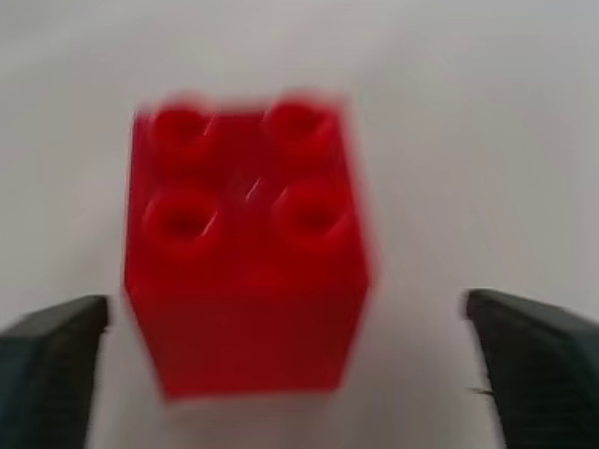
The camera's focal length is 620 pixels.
### What distance separates point (588, 405) from the red cube @ (246, 254)? Tell me briefly.
My estimate is 1.9 inches.

### In this picture, how far from the camera is the red cube @ (246, 254)? Tell me briefly.
It's about 3.6 inches away.

### How far is point (224, 386) from where the picture was taken? Tell me briefly.
I'd estimate 4.4 inches.

### Say the depth of point (349, 218). Tell me briefly.
I'd say 3.7 inches.

### Depth to point (85, 441), please. Tell me briefly.
Maybe 3.3 inches.

### Could you estimate how far point (166, 419) is from the camera? Tell me briefly.
Depth: 4.4 inches.

